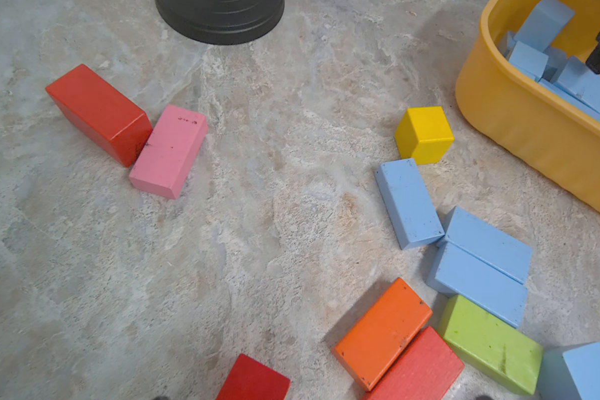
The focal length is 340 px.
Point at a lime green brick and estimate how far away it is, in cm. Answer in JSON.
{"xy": [489, 345], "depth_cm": 19.7}
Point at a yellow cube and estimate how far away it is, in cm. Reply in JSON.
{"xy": [425, 137], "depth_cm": 23.4}
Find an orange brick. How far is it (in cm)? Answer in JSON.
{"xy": [379, 336], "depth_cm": 19.0}
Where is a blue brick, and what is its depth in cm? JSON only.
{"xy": [462, 274], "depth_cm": 21.3}
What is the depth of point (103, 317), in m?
0.187
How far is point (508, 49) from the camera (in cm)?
29.4
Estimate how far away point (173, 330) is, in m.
0.190
